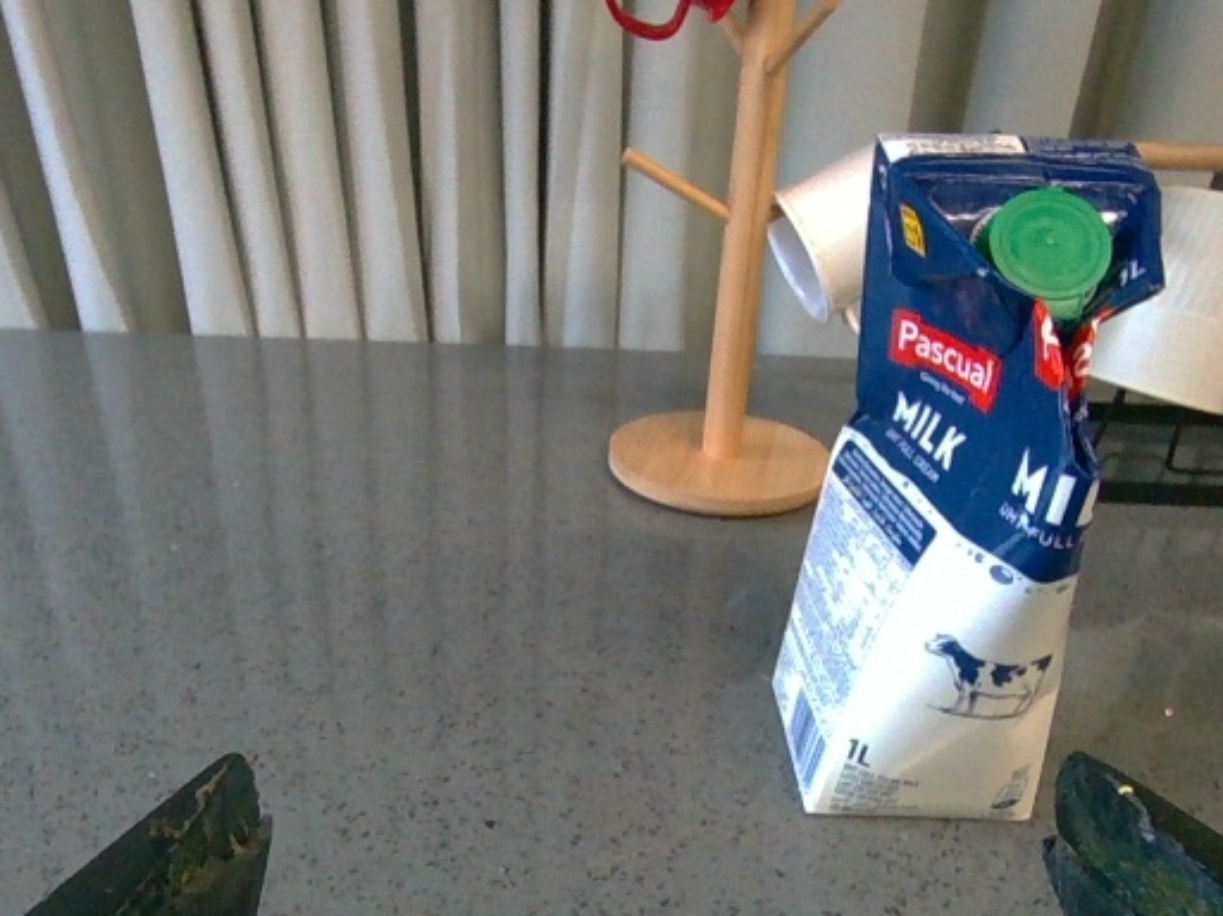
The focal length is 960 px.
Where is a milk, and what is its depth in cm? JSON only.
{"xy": [959, 483], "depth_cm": 25.2}
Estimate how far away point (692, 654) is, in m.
0.385
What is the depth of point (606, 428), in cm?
60.1
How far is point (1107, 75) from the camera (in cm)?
65.1
